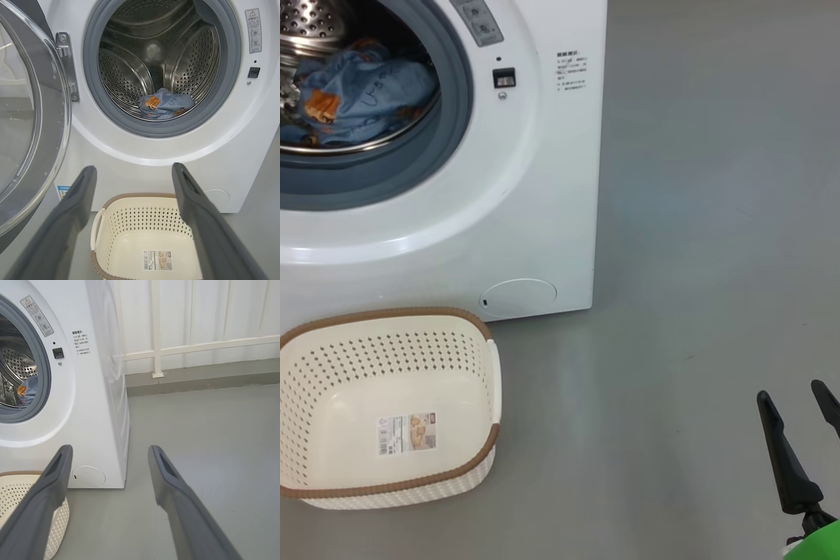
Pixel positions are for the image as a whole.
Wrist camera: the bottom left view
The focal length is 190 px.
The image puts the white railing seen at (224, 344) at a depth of 1.18 m.
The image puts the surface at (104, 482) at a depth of 0.60 m.
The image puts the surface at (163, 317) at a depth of 1.11 m.
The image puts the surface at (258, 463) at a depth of 0.70 m.
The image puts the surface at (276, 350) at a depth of 1.31 m.
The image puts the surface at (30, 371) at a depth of 0.70 m.
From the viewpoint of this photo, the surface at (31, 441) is 0.52 m away.
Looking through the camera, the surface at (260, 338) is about 1.19 m away.
